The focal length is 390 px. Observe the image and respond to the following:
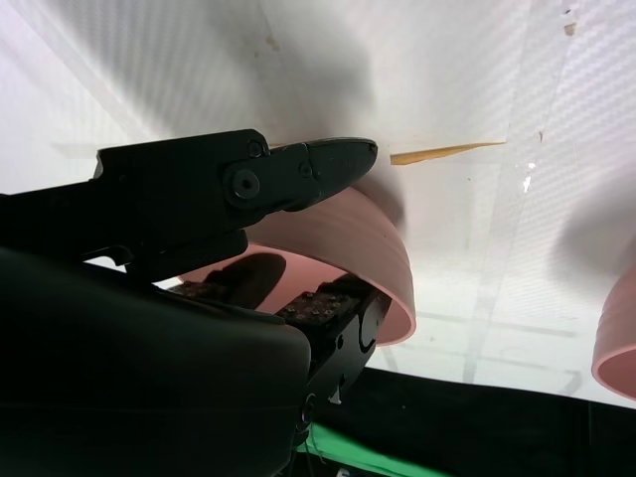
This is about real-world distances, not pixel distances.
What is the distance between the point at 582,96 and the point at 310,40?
0.104m

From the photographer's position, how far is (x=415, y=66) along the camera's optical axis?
150 millimetres

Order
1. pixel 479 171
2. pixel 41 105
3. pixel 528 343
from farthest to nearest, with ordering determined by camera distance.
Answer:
1. pixel 528 343
2. pixel 41 105
3. pixel 479 171

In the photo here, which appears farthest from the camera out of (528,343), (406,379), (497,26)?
(406,379)

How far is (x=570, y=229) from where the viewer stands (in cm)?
21.1

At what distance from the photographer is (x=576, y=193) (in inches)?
7.38

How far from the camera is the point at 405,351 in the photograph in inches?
19.33

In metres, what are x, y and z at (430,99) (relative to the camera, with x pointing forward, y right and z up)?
(0.163, 0.046, 0.059)

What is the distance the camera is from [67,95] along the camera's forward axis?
0.220 m

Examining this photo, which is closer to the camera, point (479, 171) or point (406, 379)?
point (479, 171)

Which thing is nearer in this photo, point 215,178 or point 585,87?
point 215,178

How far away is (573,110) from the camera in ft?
0.492

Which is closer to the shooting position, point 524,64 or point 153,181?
point 153,181

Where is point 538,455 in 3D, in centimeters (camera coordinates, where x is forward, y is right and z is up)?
(67.8, 38.1, -37.5)

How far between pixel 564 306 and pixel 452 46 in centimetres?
22.8

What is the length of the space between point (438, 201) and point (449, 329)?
206 mm

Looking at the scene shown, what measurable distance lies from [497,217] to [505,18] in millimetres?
117

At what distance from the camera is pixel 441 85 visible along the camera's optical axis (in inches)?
6.11

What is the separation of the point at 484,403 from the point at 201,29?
0.792 m

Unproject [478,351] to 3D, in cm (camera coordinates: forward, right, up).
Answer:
(41.5, 16.8, -11.7)

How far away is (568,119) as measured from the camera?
154mm

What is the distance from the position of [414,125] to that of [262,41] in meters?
0.074

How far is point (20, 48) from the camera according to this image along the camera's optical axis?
0.642 feet
